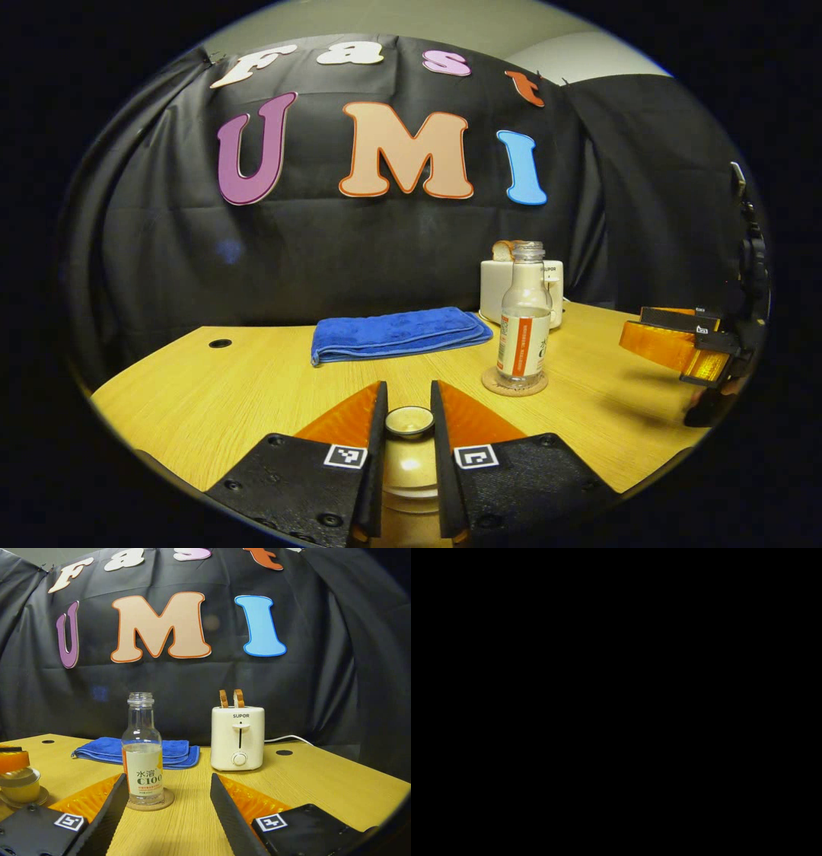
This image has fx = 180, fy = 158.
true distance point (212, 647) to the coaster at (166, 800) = 54.4 cm
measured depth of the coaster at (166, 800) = 24.4 cm
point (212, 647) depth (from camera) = 60.4 cm
